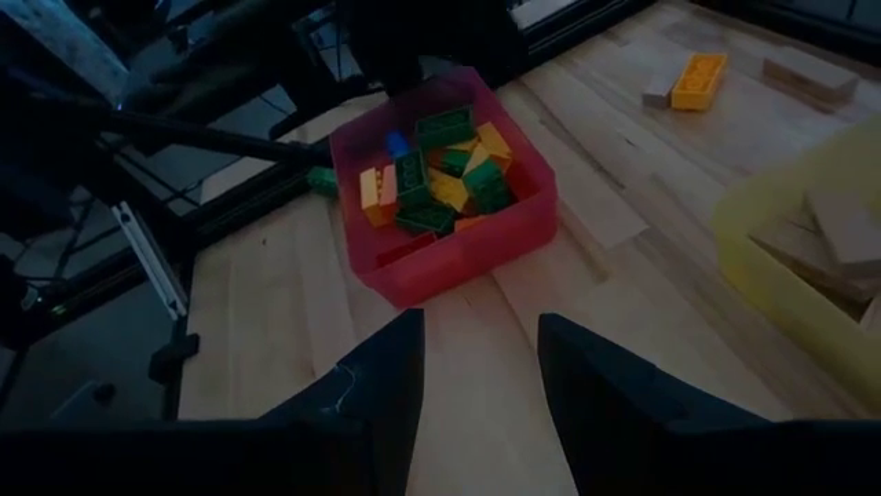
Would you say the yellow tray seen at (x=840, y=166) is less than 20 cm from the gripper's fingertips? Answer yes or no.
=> no
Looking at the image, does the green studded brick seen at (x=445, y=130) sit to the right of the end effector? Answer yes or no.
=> no
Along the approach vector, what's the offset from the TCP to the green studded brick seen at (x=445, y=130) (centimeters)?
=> 39.5 cm
